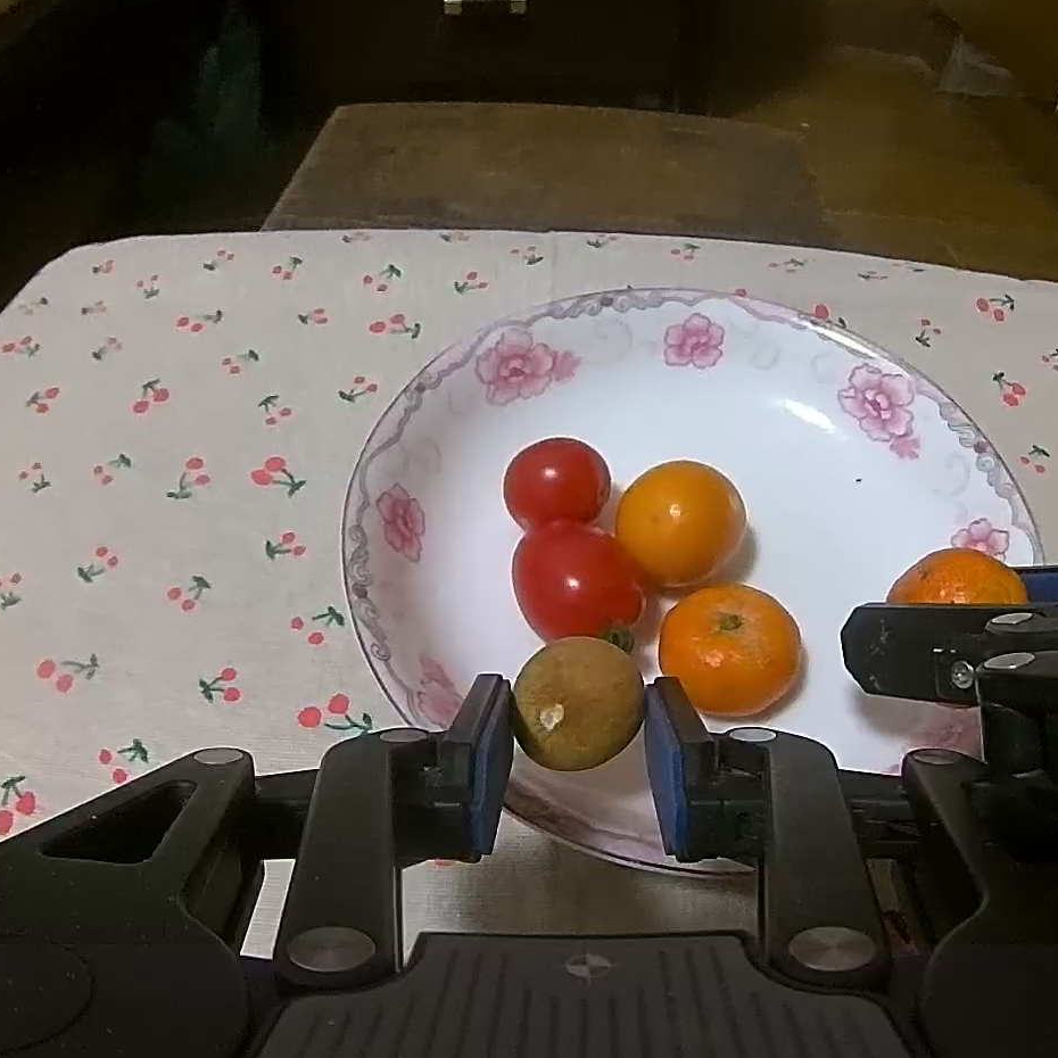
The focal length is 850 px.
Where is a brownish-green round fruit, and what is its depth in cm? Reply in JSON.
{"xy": [576, 702], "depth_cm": 14.8}
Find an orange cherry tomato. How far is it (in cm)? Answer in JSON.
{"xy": [682, 522], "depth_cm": 21.5}
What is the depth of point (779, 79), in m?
1.130
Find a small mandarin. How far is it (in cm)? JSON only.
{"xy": [729, 647], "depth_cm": 19.7}
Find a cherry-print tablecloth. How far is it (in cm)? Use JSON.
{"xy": [56, 531], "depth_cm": 23.7}
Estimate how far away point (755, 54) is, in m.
1.184
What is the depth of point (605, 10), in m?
0.865
